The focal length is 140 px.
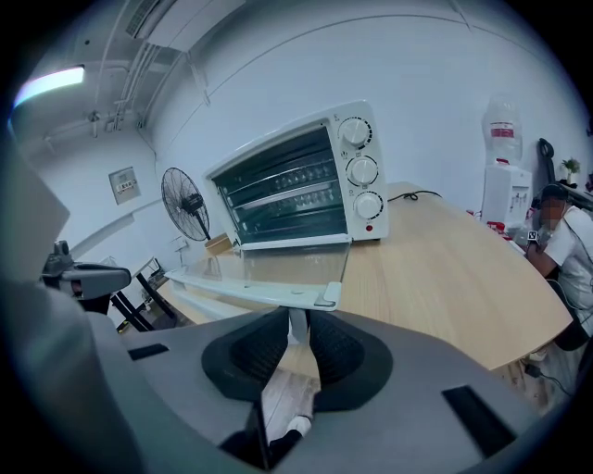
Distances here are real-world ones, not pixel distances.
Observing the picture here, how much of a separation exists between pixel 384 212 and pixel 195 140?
6.909 feet

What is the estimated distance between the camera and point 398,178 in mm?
845

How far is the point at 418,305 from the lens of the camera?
0.450 feet

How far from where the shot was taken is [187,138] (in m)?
1.276

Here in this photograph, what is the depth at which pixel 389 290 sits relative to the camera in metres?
0.175

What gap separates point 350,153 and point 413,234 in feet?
0.749

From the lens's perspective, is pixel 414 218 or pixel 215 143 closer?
pixel 414 218

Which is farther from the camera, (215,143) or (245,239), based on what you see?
(215,143)

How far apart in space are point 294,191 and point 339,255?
17.1cm

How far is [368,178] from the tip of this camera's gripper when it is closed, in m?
0.214

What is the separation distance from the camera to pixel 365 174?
0.201 meters

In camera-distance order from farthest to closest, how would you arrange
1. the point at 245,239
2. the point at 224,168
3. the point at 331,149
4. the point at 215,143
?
the point at 215,143 > the point at 245,239 > the point at 224,168 > the point at 331,149

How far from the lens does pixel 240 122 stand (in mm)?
1027

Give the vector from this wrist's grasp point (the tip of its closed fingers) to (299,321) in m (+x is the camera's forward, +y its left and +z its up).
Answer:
(0.001, -0.008, -0.018)

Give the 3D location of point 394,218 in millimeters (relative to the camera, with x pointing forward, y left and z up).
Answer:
(354, -273, 55)

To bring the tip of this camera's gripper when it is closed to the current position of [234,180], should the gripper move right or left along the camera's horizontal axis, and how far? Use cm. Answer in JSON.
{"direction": "left", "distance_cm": 16.8}

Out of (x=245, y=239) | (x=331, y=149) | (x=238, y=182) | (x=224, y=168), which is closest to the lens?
(x=331, y=149)

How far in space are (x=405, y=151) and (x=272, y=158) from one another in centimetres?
102.1

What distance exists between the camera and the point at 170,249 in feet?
6.629

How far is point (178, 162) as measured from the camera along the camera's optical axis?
1507mm

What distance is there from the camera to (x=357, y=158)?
0.199 m

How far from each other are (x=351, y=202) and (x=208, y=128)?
181.6 centimetres

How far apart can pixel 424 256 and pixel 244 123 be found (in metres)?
1.552

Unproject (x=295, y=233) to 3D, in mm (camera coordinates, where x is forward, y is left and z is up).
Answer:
(345, 10, 11)

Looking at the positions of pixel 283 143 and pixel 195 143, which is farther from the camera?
pixel 195 143

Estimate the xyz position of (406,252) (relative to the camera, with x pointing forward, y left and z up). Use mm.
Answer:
(229, -206, -27)
